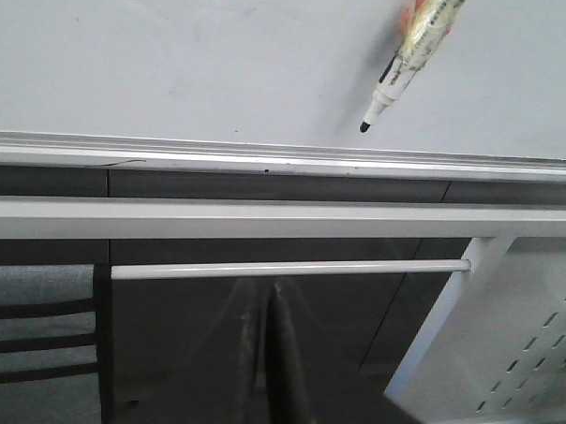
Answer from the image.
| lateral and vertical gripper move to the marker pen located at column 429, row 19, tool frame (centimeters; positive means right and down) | [+8.3, -6.6] |
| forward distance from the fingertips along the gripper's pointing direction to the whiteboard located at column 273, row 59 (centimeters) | 15.8 |
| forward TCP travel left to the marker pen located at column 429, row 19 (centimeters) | 14.4 |
